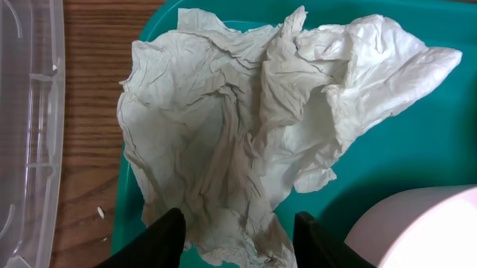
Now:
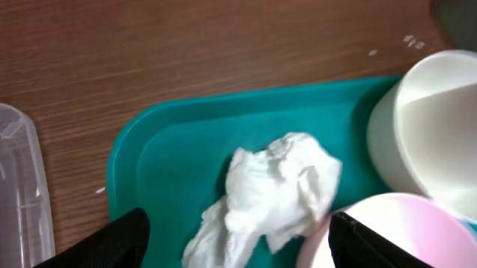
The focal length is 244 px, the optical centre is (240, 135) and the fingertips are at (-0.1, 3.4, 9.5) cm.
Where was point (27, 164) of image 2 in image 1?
[47, 28]
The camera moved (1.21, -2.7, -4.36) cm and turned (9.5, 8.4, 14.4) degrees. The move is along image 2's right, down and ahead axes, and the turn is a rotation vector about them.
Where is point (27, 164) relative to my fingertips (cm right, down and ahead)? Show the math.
Match in image 1: (47, 28)
Lens distortion: small
With the camera's turn undone = (47, 28) rotated by (-9.5, -8.4, -14.4) degrees = (-27, 121)
Disparity in x = -27 − 27 = -54 px
Pixels from centre = -27 − 240 = -267 px
Depth = (focal length × move right − pixels from centre × move ahead) ÷ disparity = (244 × 1.21 − (-267) × (-4.36)) ÷ (-54) = (295.24 − 1164.12) ÷ (-54) = -868.88 ÷ (-54) = 16.1 cm
Right of the camera ≈ -14.3 cm
Down from the camera ≈ 1.9 cm
Offset = (right, down, depth) − fingertips = (-14.3, 1.9, 16.1) − (-0.1, 3.4, 9.5) = (-14.2, -1.5, 6.6) cm
Between the fingers? no
